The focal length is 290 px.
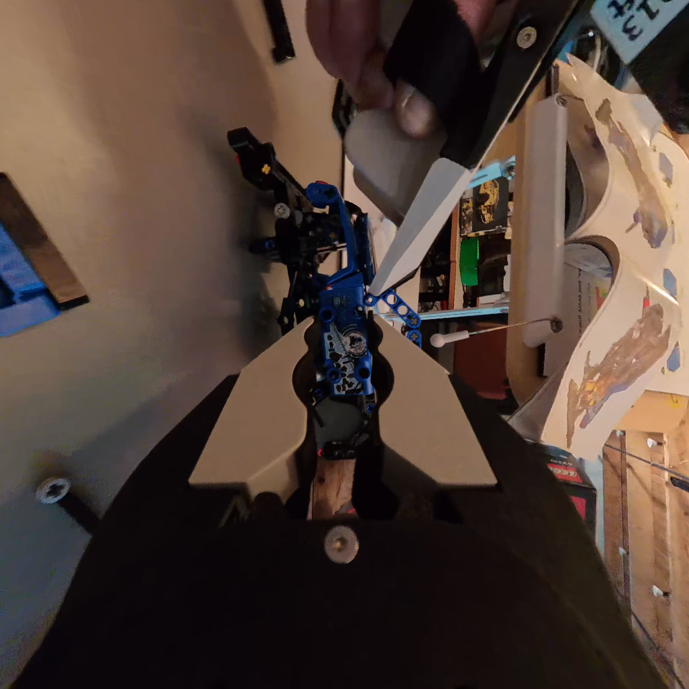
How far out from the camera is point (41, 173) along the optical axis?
0.093 meters

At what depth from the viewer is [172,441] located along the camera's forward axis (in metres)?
0.071

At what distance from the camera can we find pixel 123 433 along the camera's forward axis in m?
0.117

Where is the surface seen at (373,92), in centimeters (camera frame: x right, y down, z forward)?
(1.4, -12.1, 13.9)

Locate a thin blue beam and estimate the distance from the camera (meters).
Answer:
(395,309), 0.155 meters

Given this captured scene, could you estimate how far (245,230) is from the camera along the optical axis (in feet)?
0.564

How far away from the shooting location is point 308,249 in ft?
0.475

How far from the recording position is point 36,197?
0.093 meters

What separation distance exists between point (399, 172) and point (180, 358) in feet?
0.432

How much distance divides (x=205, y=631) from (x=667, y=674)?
280.04 inches

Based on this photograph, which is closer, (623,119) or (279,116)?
(279,116)

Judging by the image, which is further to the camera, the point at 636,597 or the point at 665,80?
the point at 636,597

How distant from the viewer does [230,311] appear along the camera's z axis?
16.4 cm

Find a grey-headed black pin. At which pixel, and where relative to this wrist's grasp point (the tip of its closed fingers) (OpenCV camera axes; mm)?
[56, 492], offset (-97, 64, -56)

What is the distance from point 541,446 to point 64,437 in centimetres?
28.3

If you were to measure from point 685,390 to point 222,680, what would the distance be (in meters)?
0.442

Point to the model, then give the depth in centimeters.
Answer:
(298, 238), 14.3 centimeters

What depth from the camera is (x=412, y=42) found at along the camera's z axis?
10.1cm

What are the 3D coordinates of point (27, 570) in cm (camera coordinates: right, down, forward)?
(-10.3, 7.3, 9.3)

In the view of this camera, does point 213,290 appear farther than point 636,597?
No
